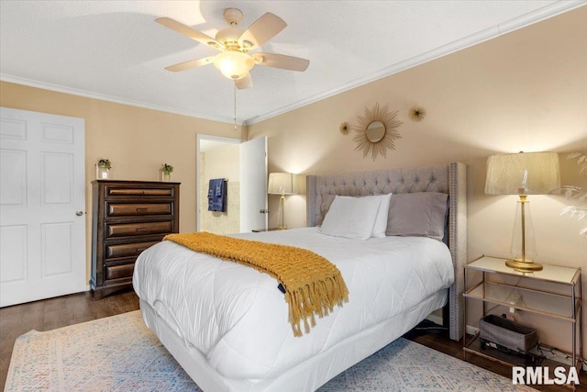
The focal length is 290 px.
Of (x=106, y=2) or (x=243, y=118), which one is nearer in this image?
(x=106, y=2)

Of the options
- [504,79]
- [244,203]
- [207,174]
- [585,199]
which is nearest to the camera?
[585,199]

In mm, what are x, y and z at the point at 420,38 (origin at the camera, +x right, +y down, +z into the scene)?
(1039, -1290, 2387)

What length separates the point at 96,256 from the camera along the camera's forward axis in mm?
3336

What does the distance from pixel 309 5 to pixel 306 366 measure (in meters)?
2.18

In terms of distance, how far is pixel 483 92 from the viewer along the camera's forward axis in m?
2.35

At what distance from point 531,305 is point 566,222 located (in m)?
0.60

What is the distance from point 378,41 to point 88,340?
3.36m

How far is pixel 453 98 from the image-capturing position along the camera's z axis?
254cm

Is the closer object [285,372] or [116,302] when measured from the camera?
[285,372]

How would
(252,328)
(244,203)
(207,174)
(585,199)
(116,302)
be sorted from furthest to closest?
(207,174) → (244,203) → (116,302) → (585,199) → (252,328)

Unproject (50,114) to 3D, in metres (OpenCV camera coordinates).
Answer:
(-2.77, -0.93, 3.33)

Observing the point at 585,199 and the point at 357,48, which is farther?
the point at 357,48

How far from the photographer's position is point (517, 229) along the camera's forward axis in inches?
82.4

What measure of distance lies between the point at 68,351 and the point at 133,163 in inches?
97.6

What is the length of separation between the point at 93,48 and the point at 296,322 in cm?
284

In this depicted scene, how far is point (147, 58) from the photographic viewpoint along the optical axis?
8.91 ft

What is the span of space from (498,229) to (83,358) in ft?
10.5

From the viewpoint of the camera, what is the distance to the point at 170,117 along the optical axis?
4297 millimetres

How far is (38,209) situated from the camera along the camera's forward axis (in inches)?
128

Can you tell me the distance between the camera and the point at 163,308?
1.76m

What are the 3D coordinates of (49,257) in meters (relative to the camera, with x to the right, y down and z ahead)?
(-2.77, 0.70, 3.30)

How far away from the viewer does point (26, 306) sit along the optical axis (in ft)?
10.1
